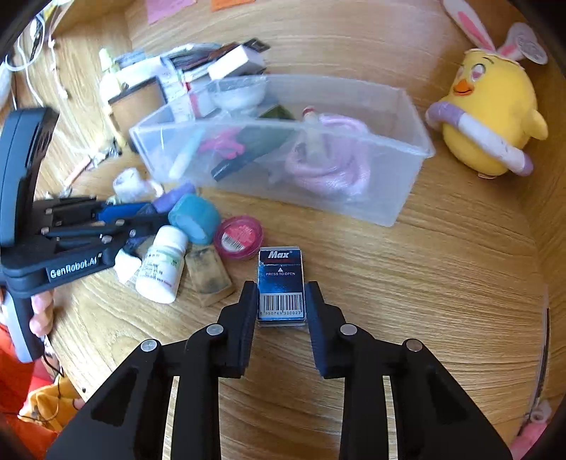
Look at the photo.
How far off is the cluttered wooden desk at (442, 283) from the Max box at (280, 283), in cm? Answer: About 12 cm apart.
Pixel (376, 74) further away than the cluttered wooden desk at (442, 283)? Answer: Yes.
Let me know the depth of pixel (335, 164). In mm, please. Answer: The depth is 132 mm.
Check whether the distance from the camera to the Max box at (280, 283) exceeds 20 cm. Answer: No.
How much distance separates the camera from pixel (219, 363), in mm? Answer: Close to 63 mm.
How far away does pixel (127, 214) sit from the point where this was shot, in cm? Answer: About 16 cm from the camera.
